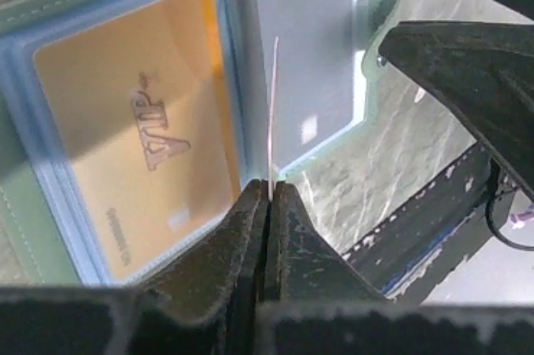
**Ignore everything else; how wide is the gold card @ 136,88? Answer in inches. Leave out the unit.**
2.2

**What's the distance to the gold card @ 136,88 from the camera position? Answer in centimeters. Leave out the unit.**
16.4

